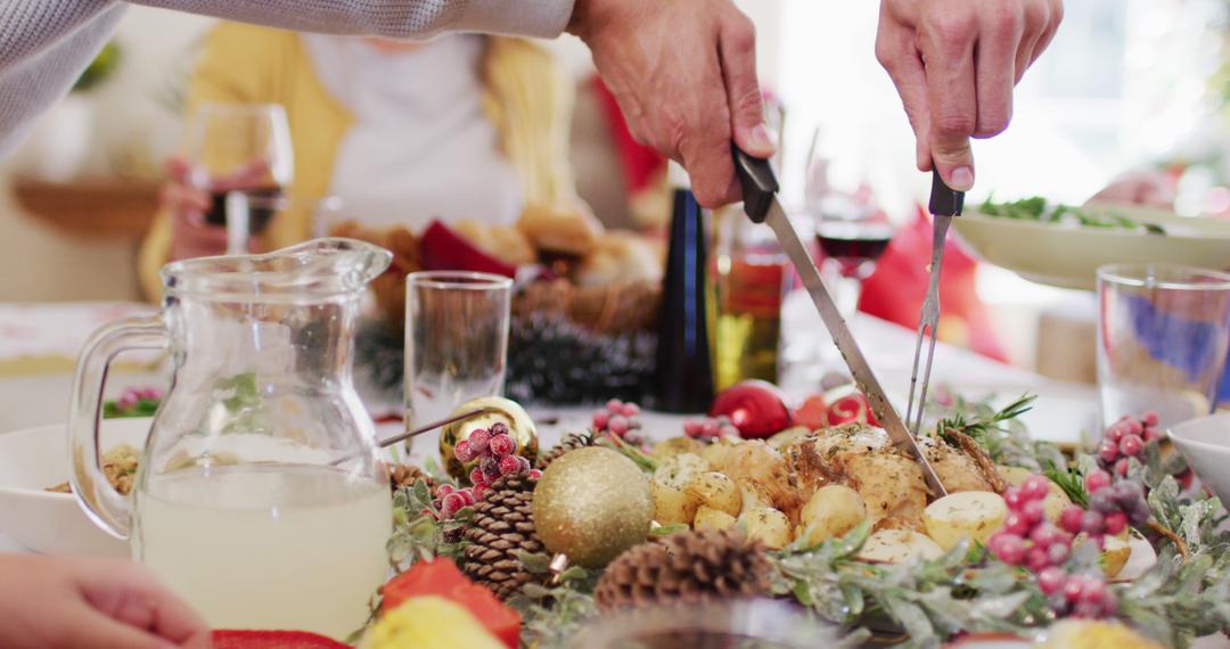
I'd like to know the width of the glass pitcher.
[A] 0.17 m
[B] 0.56 m
[C] 0.38 m
[D] 0.25 m
A
Is the bottle with oil at 747,298 small enough across to fit a 0.1 m opening?
[A] Yes
[B] No
A
Which object lies further away from the lens, the glass pitcher or the wine glass at 844,228?
[A] the wine glass
[B] the glass pitcher
A
Exceeds 0.2 m in width: the wine glass at 844,228?
[A] No
[B] Yes
A
Longest visible extent of the wine glass at 844,228?
[A] 0.19 m
[B] 0.09 m
A
Tell me how far it is between the pine cone at 686,571 and the carving knife at 830,315.
[A] 0.30 m
[B] 0.56 m
A
the carving knife or the dark glass bottle at 685,311 nearer to camera
[A] the dark glass bottle
[B] the carving knife
B
